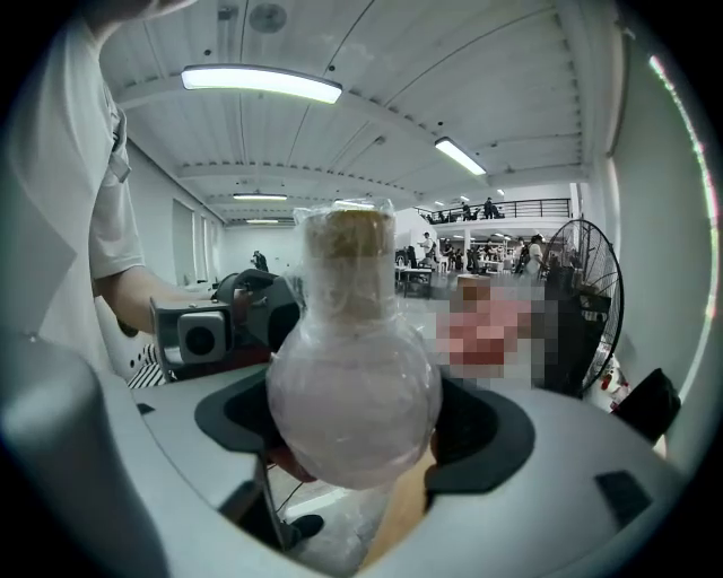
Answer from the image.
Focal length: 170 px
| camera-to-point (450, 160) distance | 2.53 m |
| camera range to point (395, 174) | 3.37 m |
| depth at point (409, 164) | 2.87 m |
